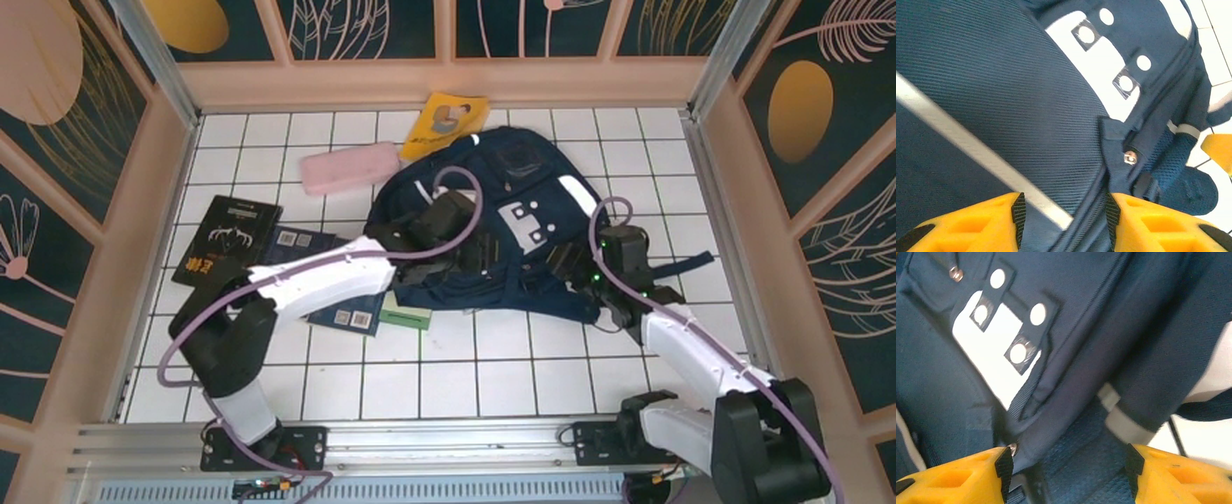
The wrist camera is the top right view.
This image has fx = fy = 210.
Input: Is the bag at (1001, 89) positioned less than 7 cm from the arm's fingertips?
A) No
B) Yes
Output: A
